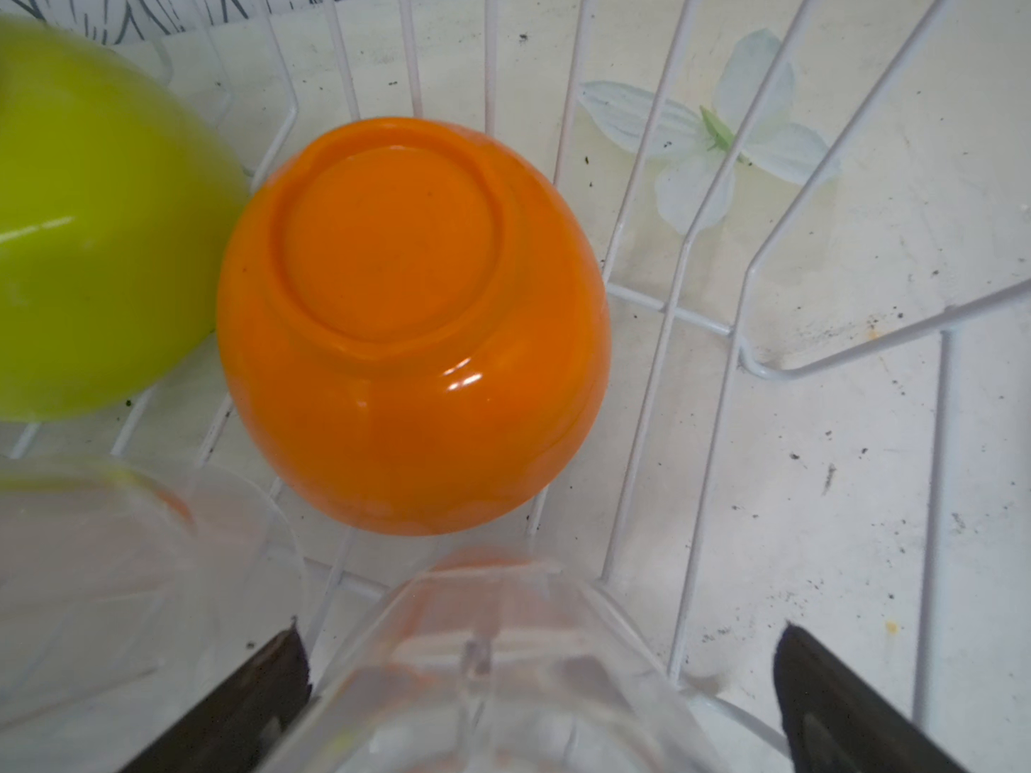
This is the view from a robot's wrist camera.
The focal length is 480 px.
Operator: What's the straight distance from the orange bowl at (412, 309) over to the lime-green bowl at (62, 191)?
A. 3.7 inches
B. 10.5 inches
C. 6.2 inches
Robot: A.
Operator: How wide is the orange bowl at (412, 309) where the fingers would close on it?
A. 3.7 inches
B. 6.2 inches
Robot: A.
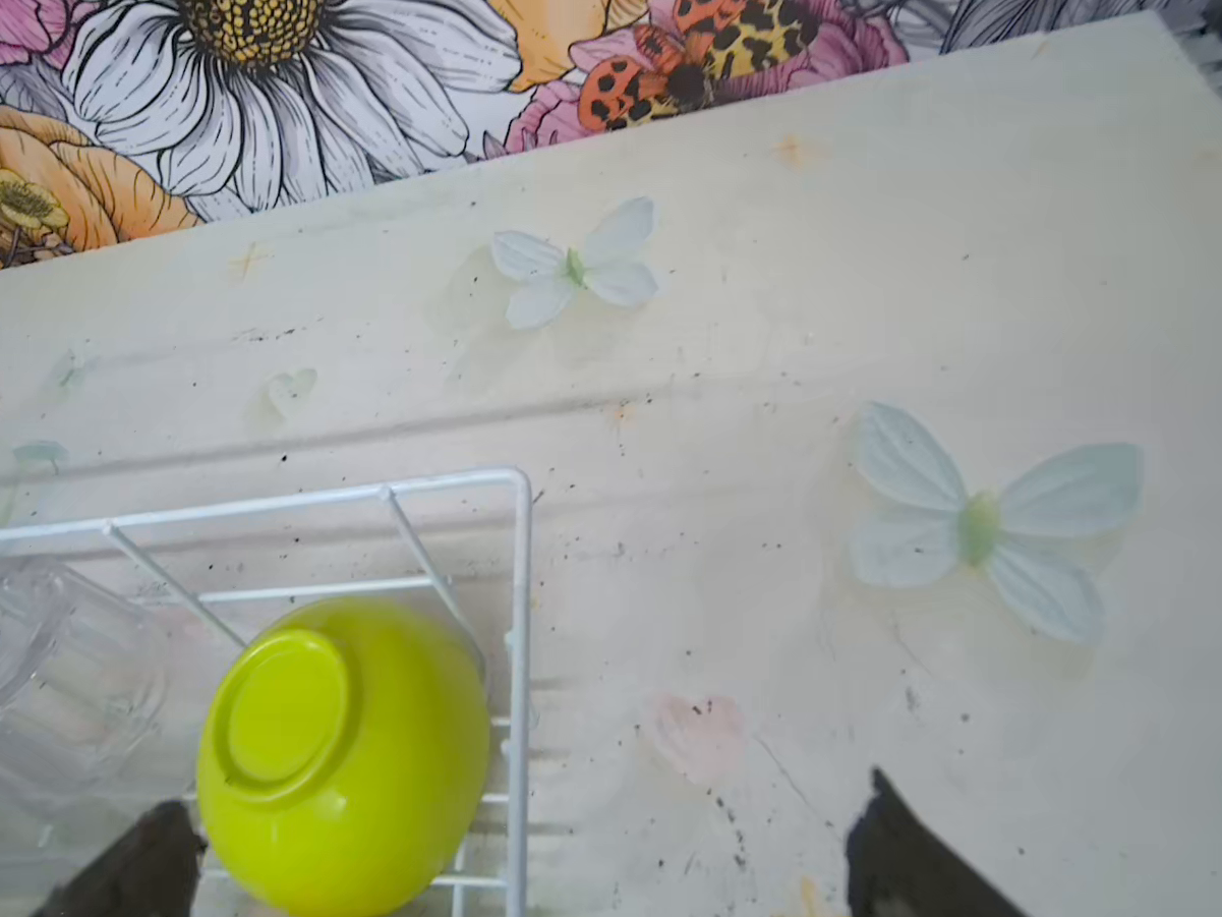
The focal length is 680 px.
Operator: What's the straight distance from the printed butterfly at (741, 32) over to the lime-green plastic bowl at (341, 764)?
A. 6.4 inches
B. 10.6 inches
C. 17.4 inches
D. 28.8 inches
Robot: C.
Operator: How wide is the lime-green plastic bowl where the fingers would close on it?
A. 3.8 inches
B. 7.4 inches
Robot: A.
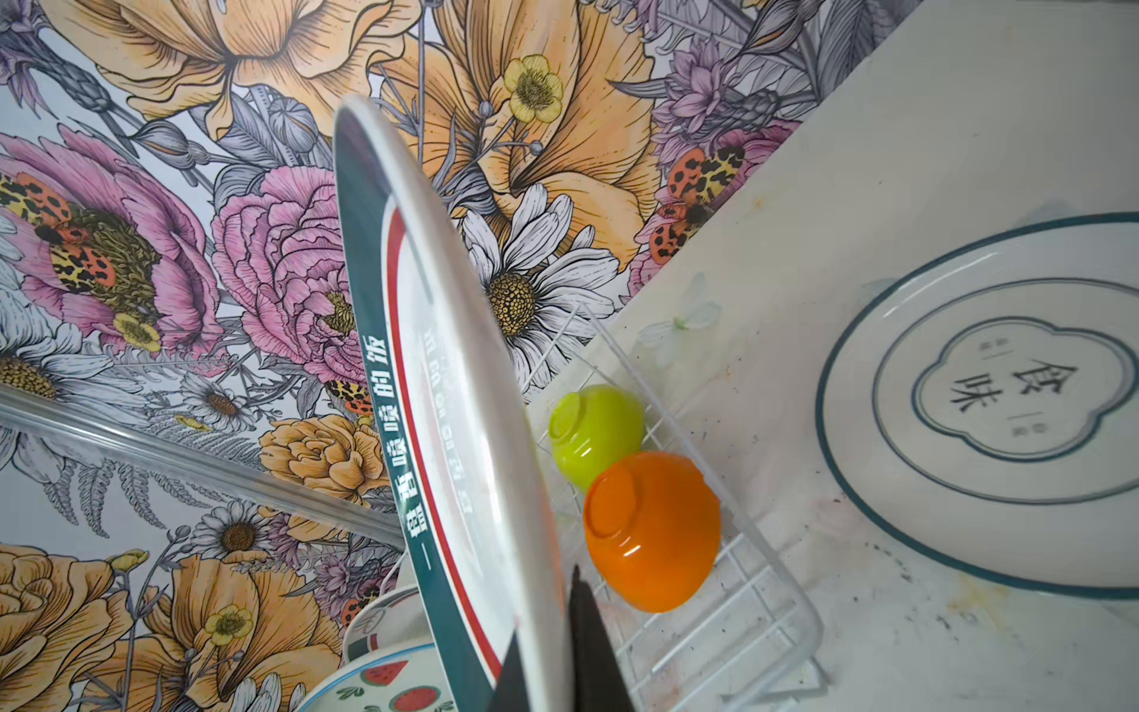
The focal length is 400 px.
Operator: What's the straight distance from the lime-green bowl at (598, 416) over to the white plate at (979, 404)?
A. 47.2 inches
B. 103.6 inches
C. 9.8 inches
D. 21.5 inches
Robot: C.
